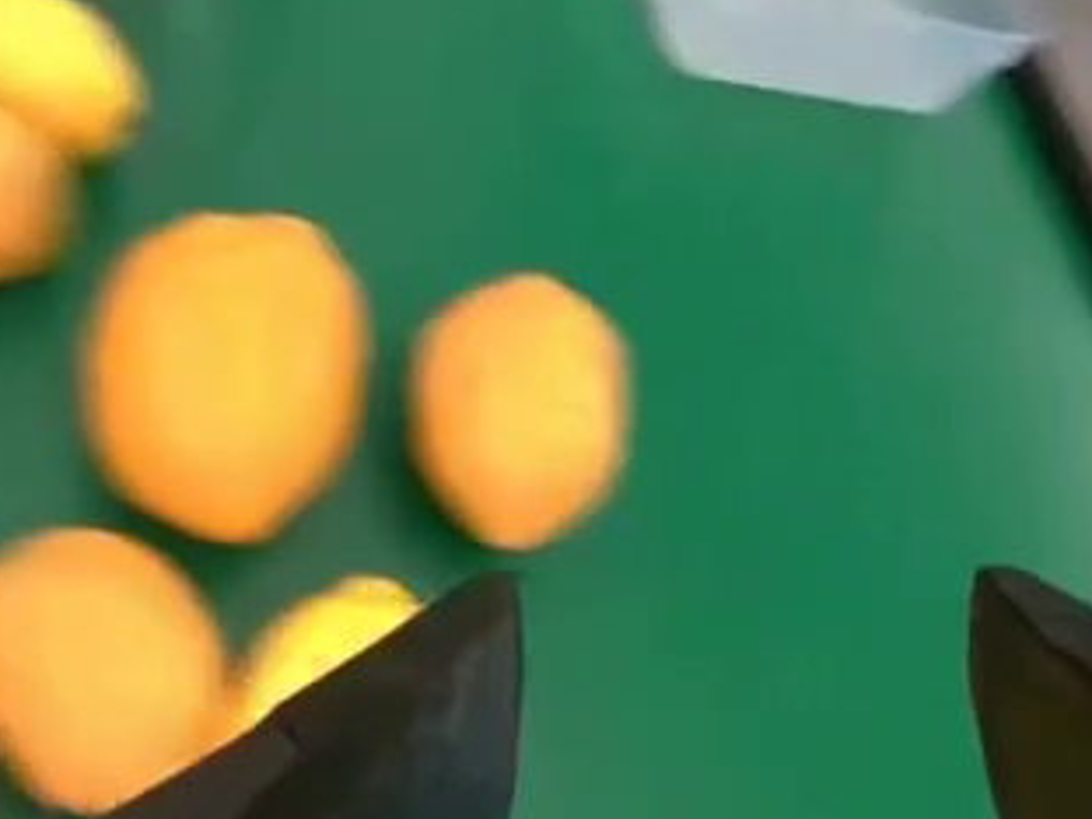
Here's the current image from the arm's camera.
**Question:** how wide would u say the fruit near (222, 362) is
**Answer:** 7.9cm

